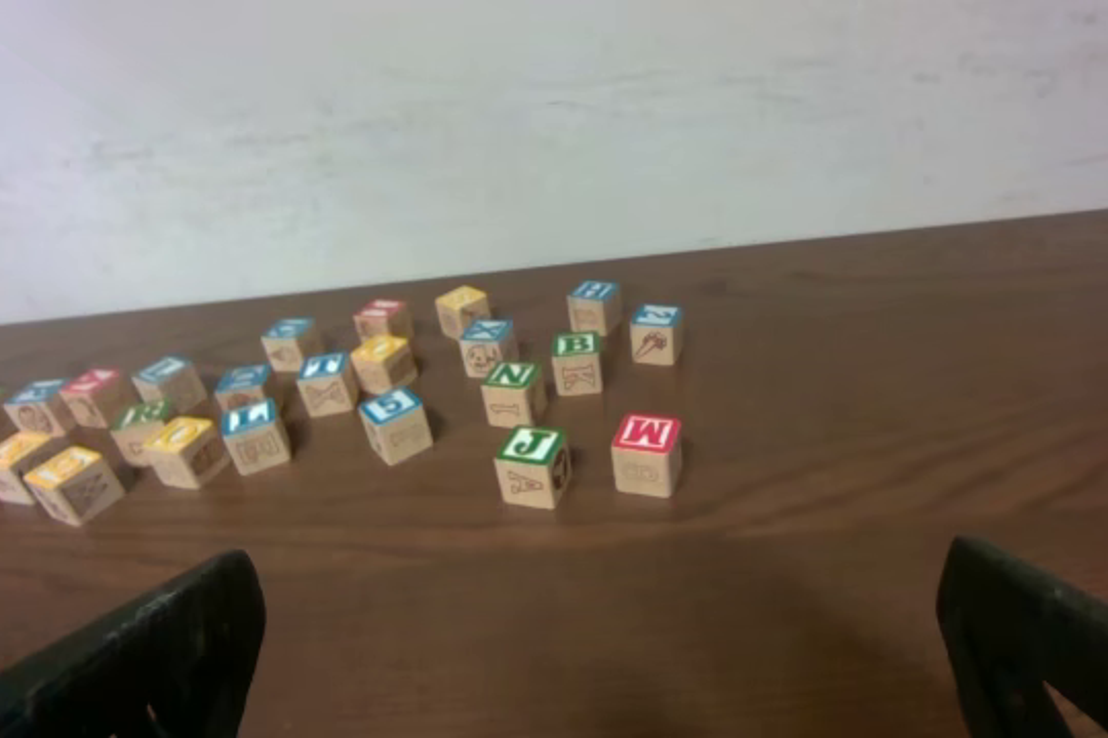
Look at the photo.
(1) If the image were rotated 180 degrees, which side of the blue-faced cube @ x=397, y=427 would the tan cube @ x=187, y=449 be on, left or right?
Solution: right
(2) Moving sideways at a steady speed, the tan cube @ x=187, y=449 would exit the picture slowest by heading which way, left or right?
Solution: right
